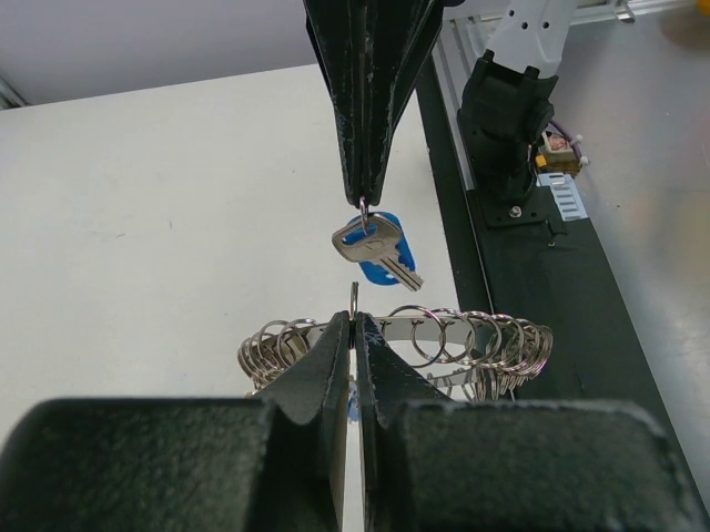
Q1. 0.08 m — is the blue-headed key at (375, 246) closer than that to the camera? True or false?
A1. False

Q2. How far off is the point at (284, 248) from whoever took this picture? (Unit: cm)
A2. I'd estimate 52.5 cm.

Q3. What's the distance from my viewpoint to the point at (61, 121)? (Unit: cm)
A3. Its depth is about 68.9 cm.

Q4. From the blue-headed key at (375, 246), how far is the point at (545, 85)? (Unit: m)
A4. Just about 0.346 m.

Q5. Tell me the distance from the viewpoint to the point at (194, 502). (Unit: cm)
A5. It's roughly 3.0 cm from the lens.

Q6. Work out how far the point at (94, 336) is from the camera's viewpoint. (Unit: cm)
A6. About 49.4 cm from the camera.

